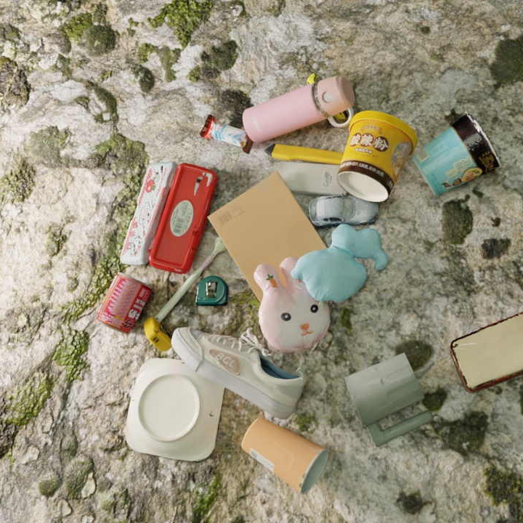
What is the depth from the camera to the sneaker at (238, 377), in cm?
108.6
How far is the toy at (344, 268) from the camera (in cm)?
111.0
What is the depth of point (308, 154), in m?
1.194
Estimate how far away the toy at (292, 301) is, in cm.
110.2
